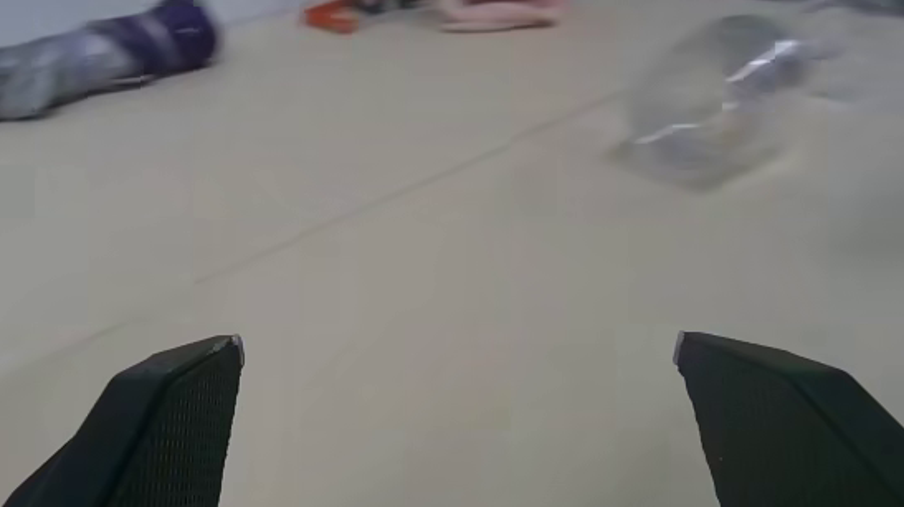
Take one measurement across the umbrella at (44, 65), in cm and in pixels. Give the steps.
Physical size ≈ 4.7 cm
Endpoints: (37, 38), (57, 106)
Size in the image = √((57 − 37)² + (106 − 38)²) = 71 px
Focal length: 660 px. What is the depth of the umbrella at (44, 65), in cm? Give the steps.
Depth = focal length × physical size / size in the image = 660 × 4.7 / 71 = 43.7 cm
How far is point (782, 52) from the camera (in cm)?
30.6
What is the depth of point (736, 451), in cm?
8.6
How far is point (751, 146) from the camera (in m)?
0.305
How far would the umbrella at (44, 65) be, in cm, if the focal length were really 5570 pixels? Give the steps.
Depth = focal length × physical size / size in the image = 5570 × 4.7 / 71 = 368.7 cm
